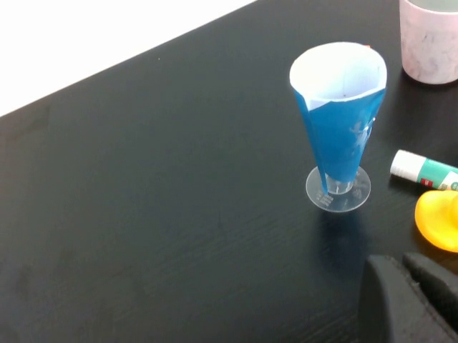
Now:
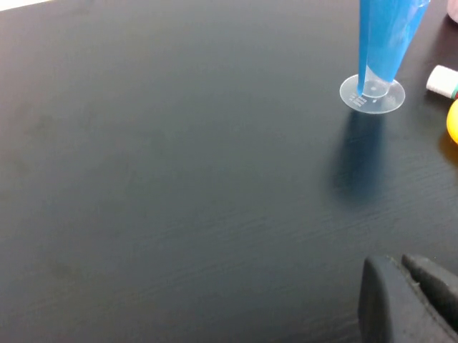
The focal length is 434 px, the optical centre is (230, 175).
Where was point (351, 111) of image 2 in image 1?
[321, 211]
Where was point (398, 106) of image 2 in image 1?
[365, 199]
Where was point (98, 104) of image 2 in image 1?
[70, 243]
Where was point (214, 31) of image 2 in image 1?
[173, 126]
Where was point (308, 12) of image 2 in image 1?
[264, 87]
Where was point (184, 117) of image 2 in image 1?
[157, 246]
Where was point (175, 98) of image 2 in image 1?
[145, 223]
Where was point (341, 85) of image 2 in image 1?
[306, 181]
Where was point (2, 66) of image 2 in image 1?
out of view
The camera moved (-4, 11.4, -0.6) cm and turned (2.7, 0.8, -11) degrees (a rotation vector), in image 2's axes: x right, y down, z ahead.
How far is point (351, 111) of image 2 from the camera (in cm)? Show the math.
Same point in image 1: (321, 211)
Lens distortion: small
Corrected for the turn = (321, 211) rotated by (-2.7, -0.8, 11) degrees = (305, 248)
Disparity in y = 248 − 111 = 137 px
Pixels from centre = 248 − 175 = 73 px
Depth = (focal length × move down − pixels from centre × move ahead) ÷ disparity = (434 × 11.4 − 73 × (-0.6)) ÷ 137 = (4947.6 − (-43.8)) ÷ 137 = 4991.4 ÷ 137 = 36.4 cm
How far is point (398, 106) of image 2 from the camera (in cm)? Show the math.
Same point in image 1: (365, 199)
Lens distortion: small
Corrected for the turn = (365, 199) rotated by (-2.7, -0.8, 11) degrees = (350, 244)
Disparity in y = 244 − 106 = 138 px
Pixels from centre = 244 − 175 = 69 px
Depth = (focal length × move down − pixels from centre × move ahead) ÷ disparity = (434 × 11.4 − 69 × (-0.6)) ÷ 138 = (4947.6 − (-41.4)) ÷ 138 = 4989 ÷ 138 = 36.2 cm
